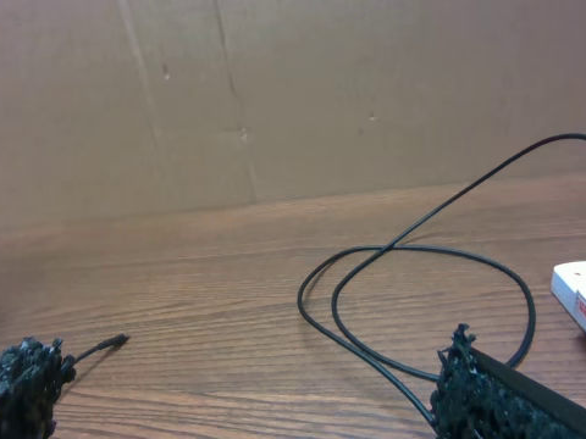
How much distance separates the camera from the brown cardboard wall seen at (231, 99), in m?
It's roughly 0.585 metres from the lens.
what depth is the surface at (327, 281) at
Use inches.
The surface at (327, 281) sits about 17.1 inches away.
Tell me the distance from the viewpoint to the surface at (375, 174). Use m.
Estimated at 0.613 metres.
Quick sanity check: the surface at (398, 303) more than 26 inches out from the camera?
No.
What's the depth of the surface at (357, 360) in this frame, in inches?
It's about 13.0 inches away.
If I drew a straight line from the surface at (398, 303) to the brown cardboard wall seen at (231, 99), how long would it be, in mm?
About 378 millimetres apart.
